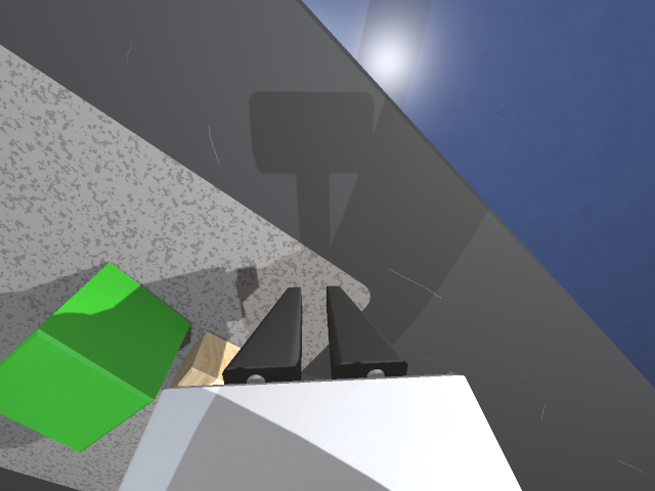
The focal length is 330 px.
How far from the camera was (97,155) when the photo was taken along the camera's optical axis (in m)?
0.159

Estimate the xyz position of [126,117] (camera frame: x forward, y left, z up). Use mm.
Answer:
(153, 93, 59)

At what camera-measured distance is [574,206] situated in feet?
2.812

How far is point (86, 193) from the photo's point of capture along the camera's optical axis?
167 millimetres

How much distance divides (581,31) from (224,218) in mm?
877

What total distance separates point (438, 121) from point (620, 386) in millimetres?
624

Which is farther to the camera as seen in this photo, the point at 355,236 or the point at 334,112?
the point at 355,236

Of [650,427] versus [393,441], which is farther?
[650,427]

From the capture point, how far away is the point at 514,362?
9.40 inches

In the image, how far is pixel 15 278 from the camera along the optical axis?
18.7 cm

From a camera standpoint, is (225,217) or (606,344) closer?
(225,217)

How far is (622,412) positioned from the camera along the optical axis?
0.272 metres

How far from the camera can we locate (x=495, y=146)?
2.550 feet

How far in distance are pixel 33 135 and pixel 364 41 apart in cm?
66.3

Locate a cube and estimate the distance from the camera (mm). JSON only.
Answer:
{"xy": [92, 361], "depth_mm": 144}

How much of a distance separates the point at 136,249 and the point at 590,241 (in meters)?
1.100

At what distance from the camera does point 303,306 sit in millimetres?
206

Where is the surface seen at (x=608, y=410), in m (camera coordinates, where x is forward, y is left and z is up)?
(0.270, -0.229, -0.135)

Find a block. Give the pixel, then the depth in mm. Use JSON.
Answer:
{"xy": [206, 362], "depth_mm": 191}
